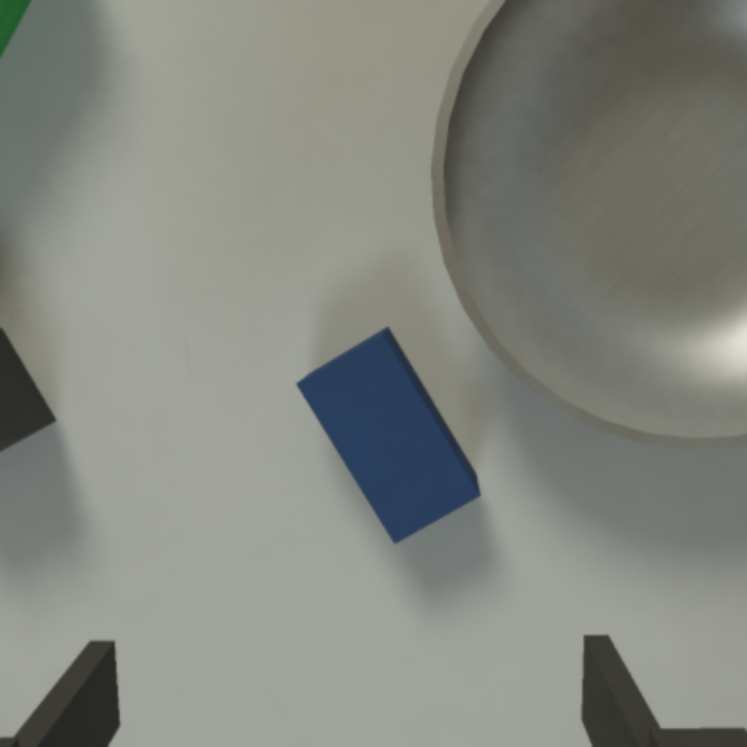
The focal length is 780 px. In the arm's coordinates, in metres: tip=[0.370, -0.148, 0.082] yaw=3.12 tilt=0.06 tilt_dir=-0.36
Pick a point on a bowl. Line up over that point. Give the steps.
Bowl: pixel (713, 203)
Where the gripper would land: (377, 553)
Offset right in the picture ≈ 0.095 m
Offset up in the picture ≈ 0.103 m
Picture right, in the arm's axes = (cos(yaw), sin(yaw)) = (cos(3.12), sin(3.12)) = (-1.000, 0.022)
Picture up, in the arm's axes = (-sin(yaw), cos(yaw)) = (-0.022, -1.000)
Move = offset right × picture right + offset up × picture up = 0.095 × (-1.000, 0.022) + 0.103 × (-0.022, -1.000) = (-0.097, -0.101) m
Target = tip + move = (0.370, -0.148) + (-0.097, -0.101) = (0.273, -0.249) m
Length of the move = √((-0.097)² + (-0.101)²) = 0.140 m
Lined up before the move (within 0.02 m)? 0.140 ≥ 0.02, so no
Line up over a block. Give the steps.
Block: pixel (391, 434)
Where the gripper would land: (377, 553)
Offset right in the picture ≈ 0.006 m
Offset up in the picture ≈ 0.041 m
Picture right, in the arm's axes = (cos(yaw), sin(yaw)) = (cos(3.12), sin(3.12)) = (-1.000, 0.022)
Picture up, in the arm's axes = (-sin(yaw), cos(yaw)) = (-0.022, -1.000)
Move = offset right × picture right + offset up × picture up = 0.006 × (-1.000, 0.022) + 0.041 × (-0.022, -1.000) = (-0.007, -0.041) m
Target = tip + move = (0.370, -0.148) + (-0.007, -0.041) = (0.363, -0.189) m
Length of the move = √((-0.007)² + (-0.041)²) = 0.042 m
Lined up before the move (within 0.02 m)? 0.042 ≥ 0.02, so no
